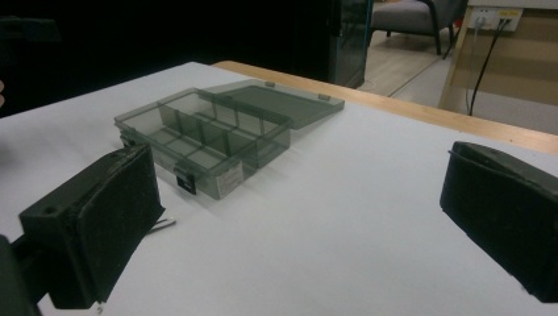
Depth estimate for pixel 446,41, please. (in millimetres) Format: JSON
=> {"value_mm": 2823}
how far away is pixel 487,32 from the camera in this shot
(in millimetres) Format: JSON
=> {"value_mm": 1201}
Which is closer to the camera if you compare pixel 487,71 and pixel 377,134? Format: JSON
=> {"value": "pixel 377,134"}
What's the z-distance of pixel 384,124 from the camera (millimetres)? Format: JSON
=> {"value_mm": 413}
Please estimate how far pixel 446,41 lies from pixel 377,134. (in millimetres) Format: JSON
=> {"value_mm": 3091}
Range to pixel 29,170 (millimetres)? Format: JSON
=> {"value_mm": 361}
Need depth of pixel 59,152 from the camera. (in millimetres) Format: JSON
=> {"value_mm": 393}
